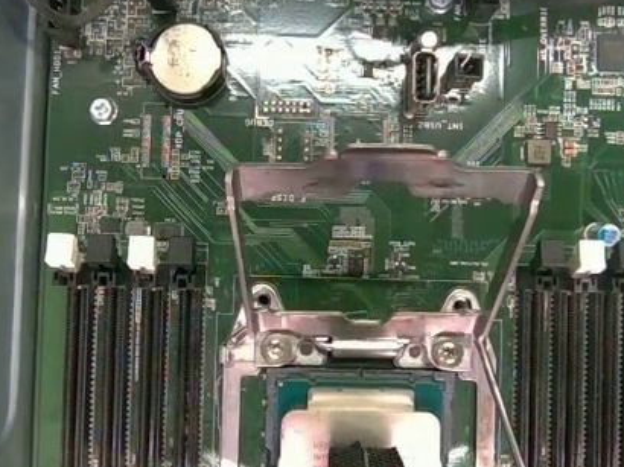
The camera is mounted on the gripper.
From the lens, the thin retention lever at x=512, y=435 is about 6.5 in away.
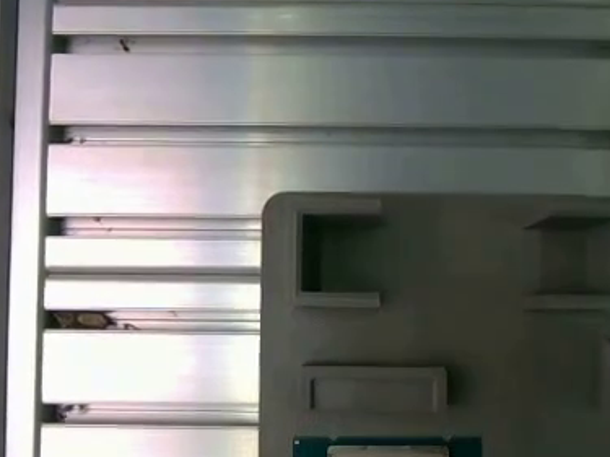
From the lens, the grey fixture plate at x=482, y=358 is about 10.1 in away.
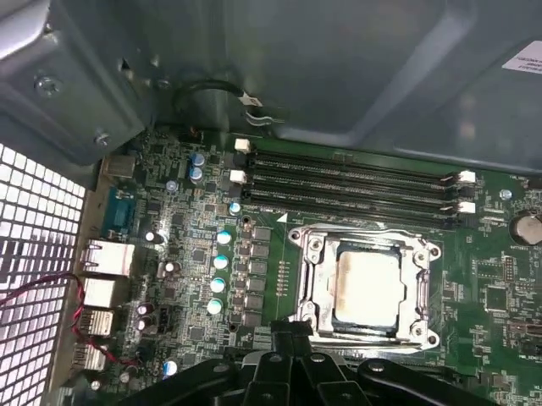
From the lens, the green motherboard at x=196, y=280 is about 8.2 in away.
